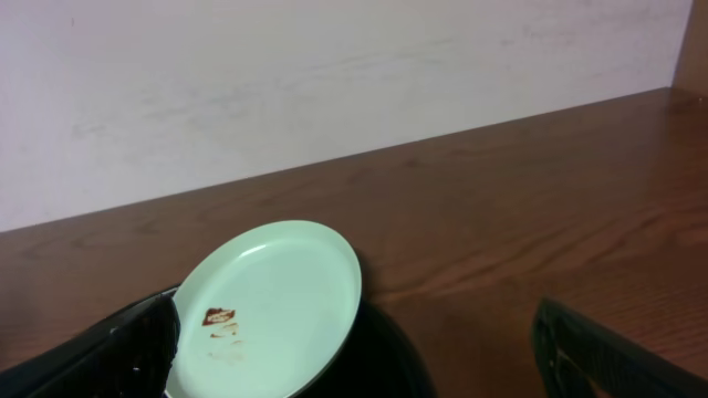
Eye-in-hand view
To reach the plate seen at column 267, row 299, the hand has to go left.
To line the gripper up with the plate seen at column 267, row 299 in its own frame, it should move 0.076 m to the left and 0.145 m down.
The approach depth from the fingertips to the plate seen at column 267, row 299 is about 0.182 m.
